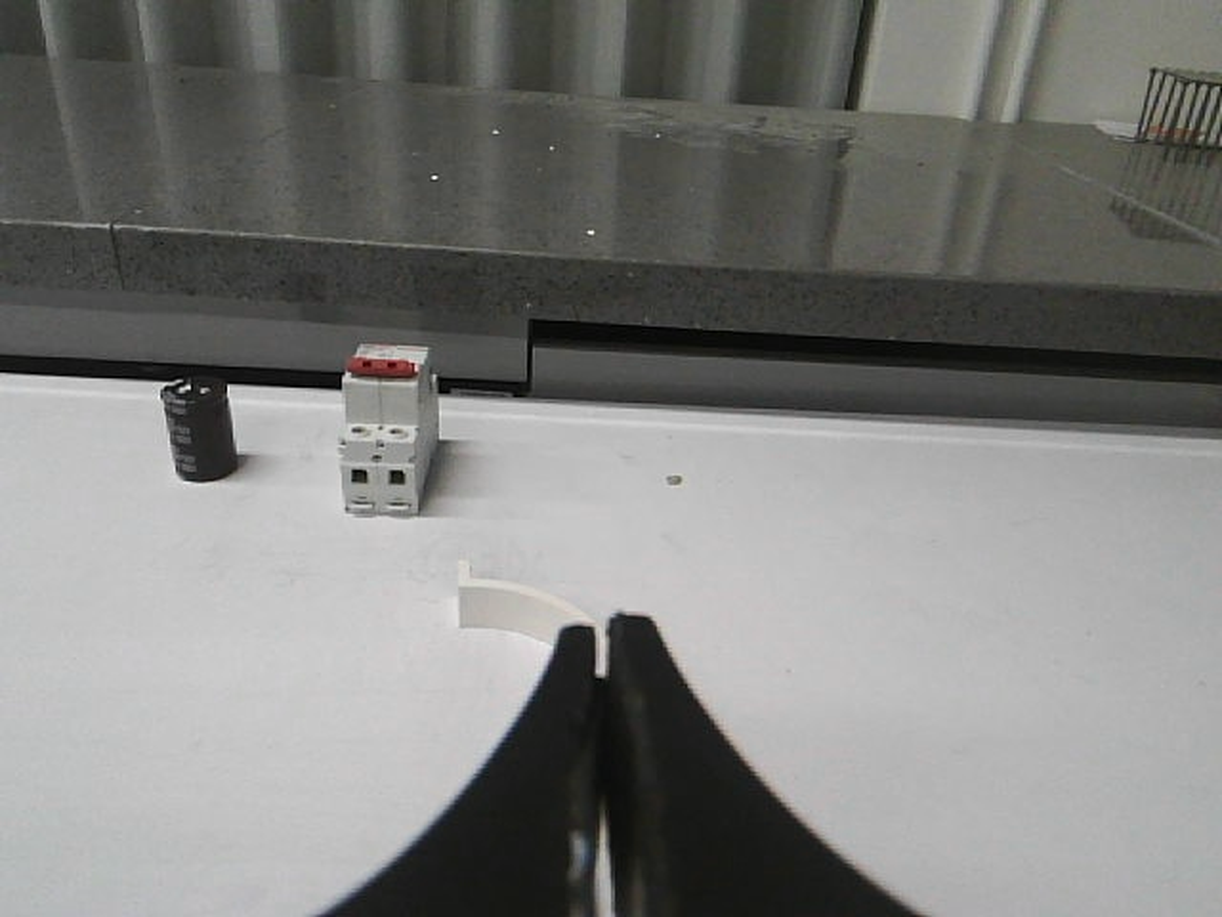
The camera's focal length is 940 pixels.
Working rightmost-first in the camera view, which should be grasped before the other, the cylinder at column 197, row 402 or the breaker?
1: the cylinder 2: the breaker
2
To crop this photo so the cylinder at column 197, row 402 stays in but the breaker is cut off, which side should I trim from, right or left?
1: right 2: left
1
